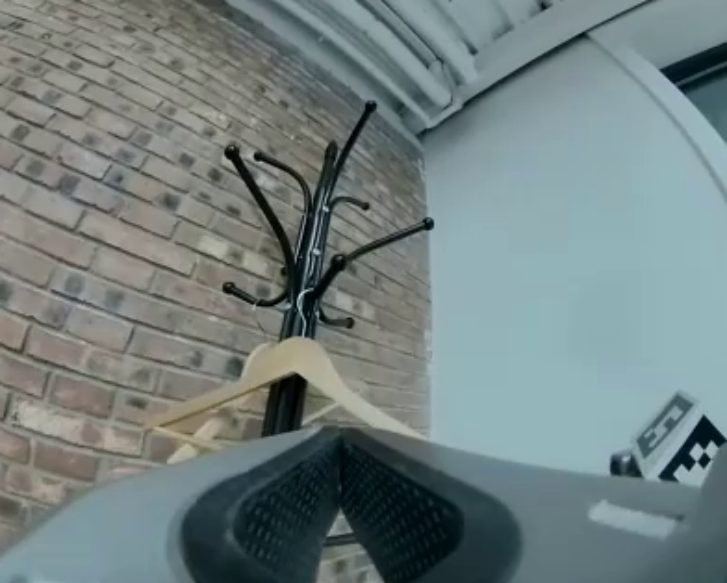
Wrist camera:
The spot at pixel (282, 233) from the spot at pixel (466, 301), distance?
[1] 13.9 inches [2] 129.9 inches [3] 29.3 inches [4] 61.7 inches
[3]
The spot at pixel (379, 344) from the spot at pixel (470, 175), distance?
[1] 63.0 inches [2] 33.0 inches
[2]
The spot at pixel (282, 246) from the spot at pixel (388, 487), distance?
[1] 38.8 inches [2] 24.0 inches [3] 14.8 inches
[3]
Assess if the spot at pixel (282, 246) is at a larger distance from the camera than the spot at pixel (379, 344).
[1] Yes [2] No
[2]
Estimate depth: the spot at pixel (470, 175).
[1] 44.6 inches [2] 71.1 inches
[1]
